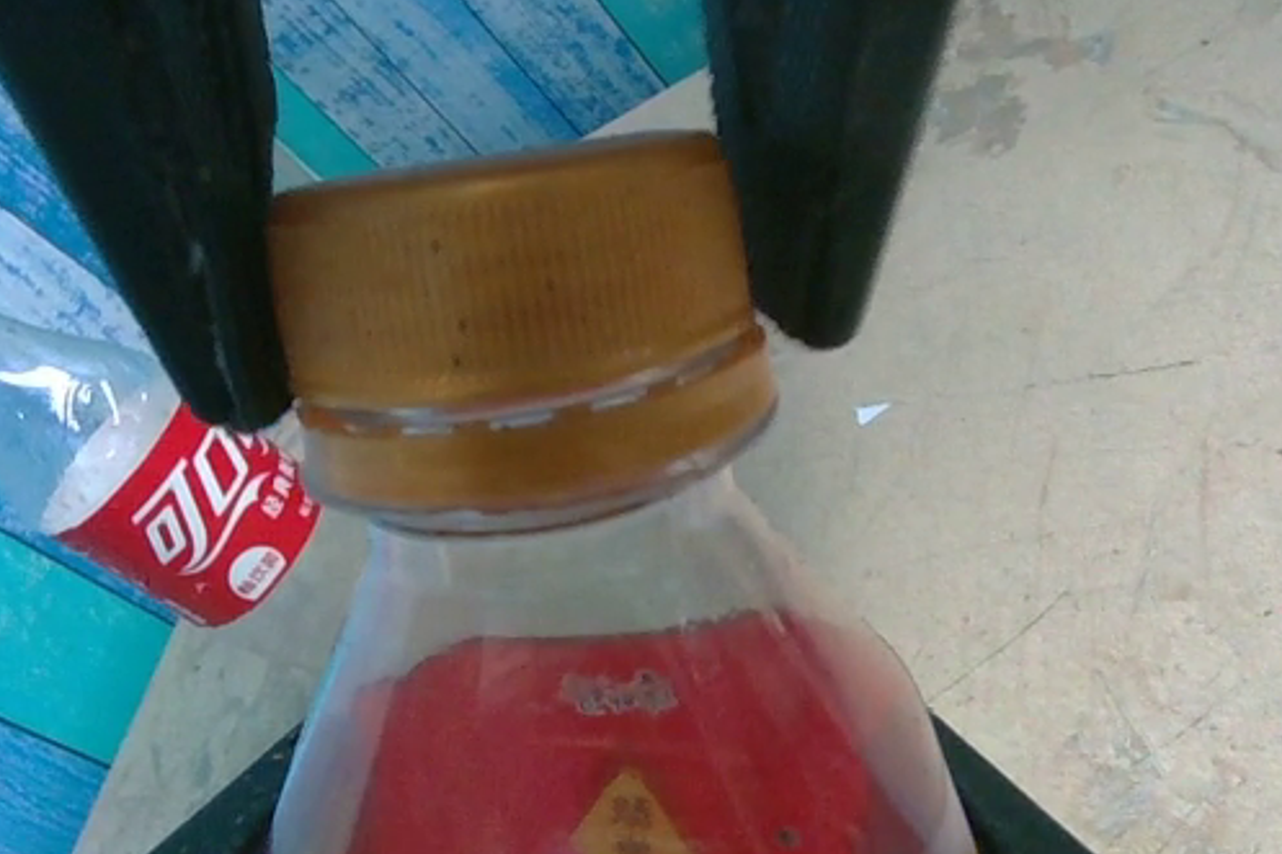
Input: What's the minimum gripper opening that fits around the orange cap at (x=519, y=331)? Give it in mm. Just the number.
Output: 19
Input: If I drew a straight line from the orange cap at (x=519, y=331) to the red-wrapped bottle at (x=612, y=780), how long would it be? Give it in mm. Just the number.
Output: 28
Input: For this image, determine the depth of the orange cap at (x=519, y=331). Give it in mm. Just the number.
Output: 55
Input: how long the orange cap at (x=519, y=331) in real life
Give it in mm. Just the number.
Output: 29
